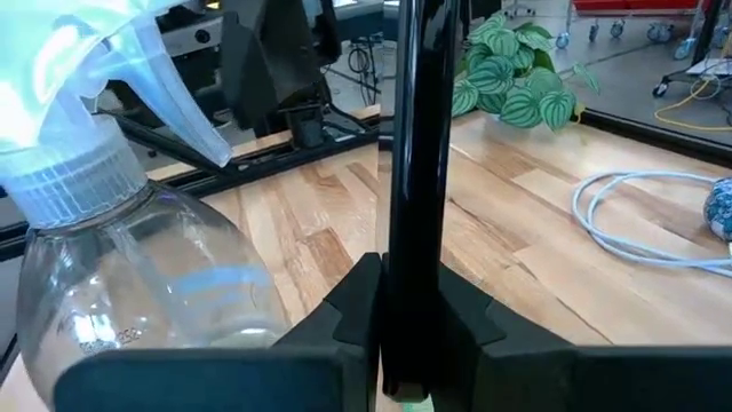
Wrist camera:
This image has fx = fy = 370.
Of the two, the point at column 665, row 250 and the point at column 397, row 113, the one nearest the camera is the point at column 397, row 113.
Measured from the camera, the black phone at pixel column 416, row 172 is 7.5 cm away.
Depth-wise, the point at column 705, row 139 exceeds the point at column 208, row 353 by 38.7 cm.
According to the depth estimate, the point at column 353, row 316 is 6.5 cm from the camera.
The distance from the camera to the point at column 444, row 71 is 7.2 cm.
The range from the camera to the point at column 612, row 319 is 26.9 cm.
